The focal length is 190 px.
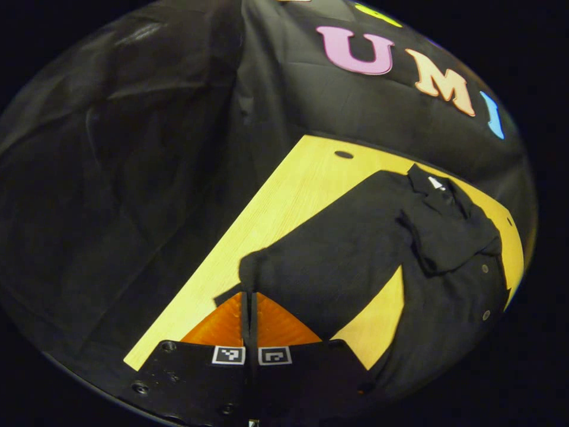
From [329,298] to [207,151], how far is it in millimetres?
523

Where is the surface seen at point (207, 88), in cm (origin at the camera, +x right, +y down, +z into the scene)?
(-19.7, -40.8, 38.5)

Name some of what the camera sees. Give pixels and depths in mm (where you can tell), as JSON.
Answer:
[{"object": "garment", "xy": [442, 267]}, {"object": "worktop", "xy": [287, 201], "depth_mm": 297}]

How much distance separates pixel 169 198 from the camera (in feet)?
1.18

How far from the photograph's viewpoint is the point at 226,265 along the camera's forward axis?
0.20 metres

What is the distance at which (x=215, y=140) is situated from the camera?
0.54 metres

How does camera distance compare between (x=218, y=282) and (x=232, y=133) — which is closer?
(x=218, y=282)

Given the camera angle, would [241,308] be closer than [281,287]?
Yes

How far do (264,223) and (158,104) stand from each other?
1.106 ft

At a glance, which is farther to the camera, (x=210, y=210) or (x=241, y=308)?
(x=210, y=210)

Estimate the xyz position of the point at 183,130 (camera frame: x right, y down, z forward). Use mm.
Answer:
(-227, -224, 354)

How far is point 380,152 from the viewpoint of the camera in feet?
1.75

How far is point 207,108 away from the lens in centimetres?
42.9

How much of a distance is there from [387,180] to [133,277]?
22.37 inches

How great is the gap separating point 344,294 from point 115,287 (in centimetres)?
37.6

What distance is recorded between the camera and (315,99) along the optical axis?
0.63 m

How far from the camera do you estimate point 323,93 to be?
59.8cm

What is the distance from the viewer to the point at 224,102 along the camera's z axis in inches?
21.28
